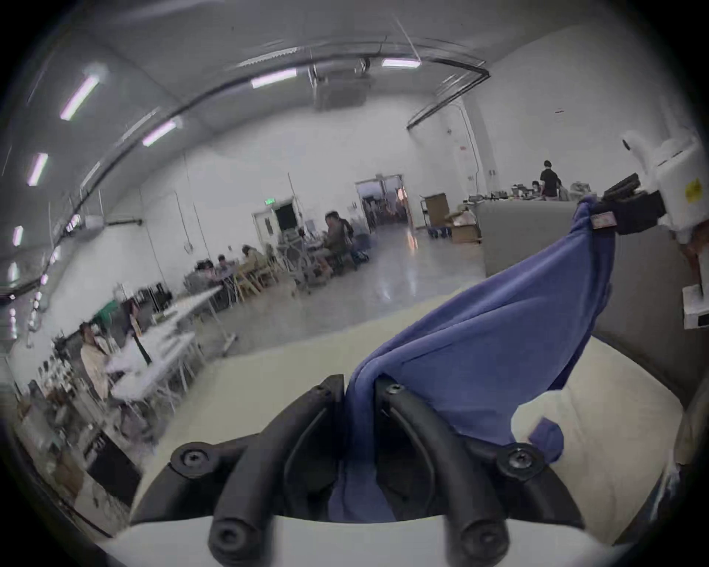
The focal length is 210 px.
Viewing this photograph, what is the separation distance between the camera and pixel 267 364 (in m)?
1.037

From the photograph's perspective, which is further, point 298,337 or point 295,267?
point 295,267

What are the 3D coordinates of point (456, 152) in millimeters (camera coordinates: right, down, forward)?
(3760, -4875, 6213)

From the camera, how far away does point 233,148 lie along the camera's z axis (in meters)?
5.137

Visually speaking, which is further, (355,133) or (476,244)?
(355,133)

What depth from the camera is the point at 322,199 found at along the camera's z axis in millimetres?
6226

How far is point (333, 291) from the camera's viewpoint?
3506 millimetres

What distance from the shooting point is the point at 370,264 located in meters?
4.416

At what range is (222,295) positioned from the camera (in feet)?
13.904

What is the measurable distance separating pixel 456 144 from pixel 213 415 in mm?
8931

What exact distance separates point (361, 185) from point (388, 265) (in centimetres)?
372.4

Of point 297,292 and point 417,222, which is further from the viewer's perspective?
point 417,222

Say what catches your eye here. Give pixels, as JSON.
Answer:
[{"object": "cloth", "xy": [479, 344]}]

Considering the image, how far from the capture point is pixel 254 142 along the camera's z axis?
524.4cm

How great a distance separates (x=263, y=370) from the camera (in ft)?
3.234

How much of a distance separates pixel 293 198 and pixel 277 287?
306.9 cm

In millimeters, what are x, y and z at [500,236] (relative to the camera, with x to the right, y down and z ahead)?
(800, -264, 957)

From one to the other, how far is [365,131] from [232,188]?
4698 millimetres
